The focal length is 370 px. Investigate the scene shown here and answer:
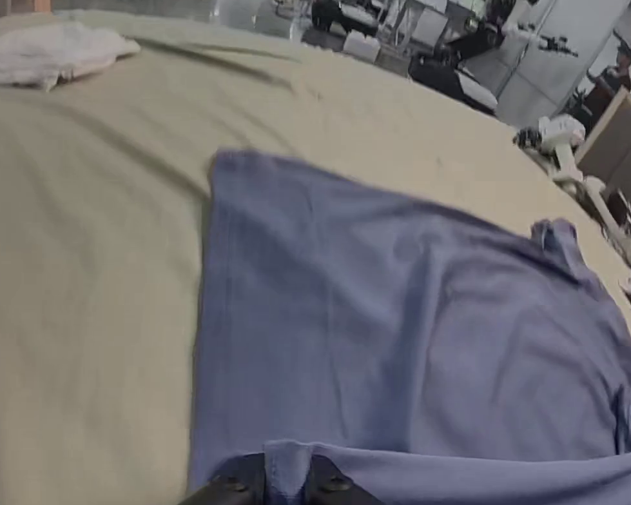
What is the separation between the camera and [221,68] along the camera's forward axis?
55.5 cm

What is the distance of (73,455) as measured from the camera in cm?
14.5

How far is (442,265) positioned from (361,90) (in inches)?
18.62

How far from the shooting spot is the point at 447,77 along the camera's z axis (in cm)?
237.2

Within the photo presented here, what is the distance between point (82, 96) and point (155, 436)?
42.9cm

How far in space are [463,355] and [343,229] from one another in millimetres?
158

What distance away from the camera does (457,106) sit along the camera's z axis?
37.80 inches

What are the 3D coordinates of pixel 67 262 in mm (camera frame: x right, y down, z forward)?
(-178, 2, 224)

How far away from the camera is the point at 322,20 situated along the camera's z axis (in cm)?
337.4

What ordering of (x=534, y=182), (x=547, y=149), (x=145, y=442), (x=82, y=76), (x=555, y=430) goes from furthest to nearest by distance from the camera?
(x=547, y=149) → (x=534, y=182) → (x=82, y=76) → (x=555, y=430) → (x=145, y=442)

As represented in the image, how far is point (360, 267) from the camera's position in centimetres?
31.7

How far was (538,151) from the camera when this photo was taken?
3.153ft

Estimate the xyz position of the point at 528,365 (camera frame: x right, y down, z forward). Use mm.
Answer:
(218, 106, 319)

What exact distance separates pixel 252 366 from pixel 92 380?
0.328 feet

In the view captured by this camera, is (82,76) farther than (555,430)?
Yes

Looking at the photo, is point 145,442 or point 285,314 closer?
point 145,442

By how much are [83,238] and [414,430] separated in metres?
0.280

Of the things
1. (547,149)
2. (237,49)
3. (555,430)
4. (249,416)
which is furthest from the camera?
(547,149)

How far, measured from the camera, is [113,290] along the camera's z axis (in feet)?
0.732

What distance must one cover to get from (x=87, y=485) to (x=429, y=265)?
1.107 feet

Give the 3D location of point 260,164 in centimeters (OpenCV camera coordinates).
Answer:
(-5.6, -9.3, 37.4)

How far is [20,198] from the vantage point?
9.73 inches

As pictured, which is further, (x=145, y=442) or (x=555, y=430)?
(x=555, y=430)
